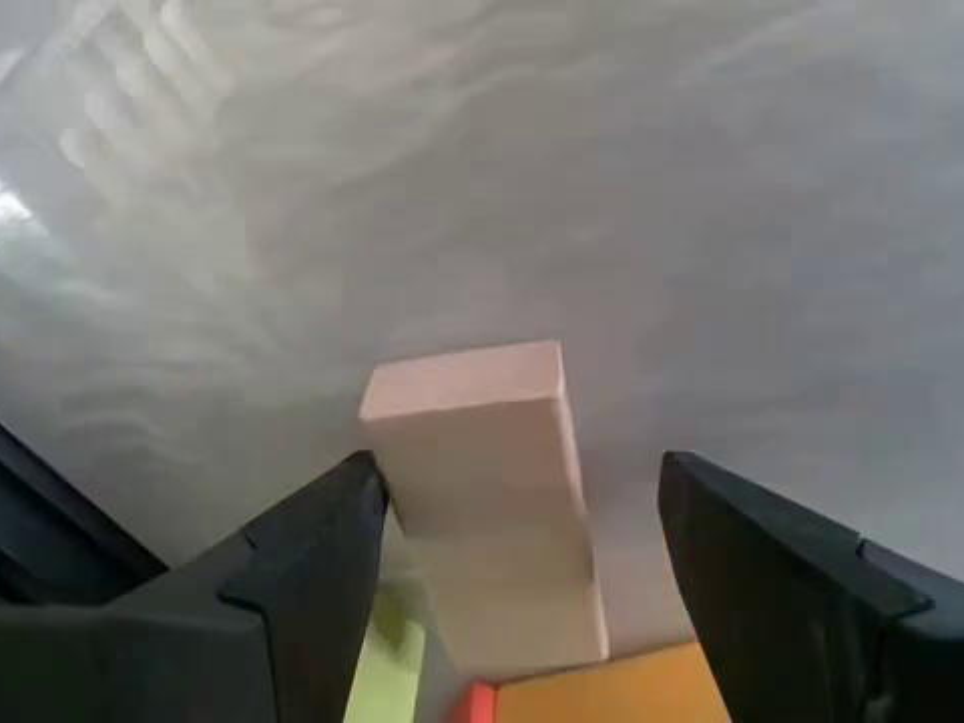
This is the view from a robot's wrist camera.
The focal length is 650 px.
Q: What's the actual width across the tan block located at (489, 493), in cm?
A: Somewhere near 3.0 centimeters.
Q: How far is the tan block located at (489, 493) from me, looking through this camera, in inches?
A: Close to 4.0 inches.
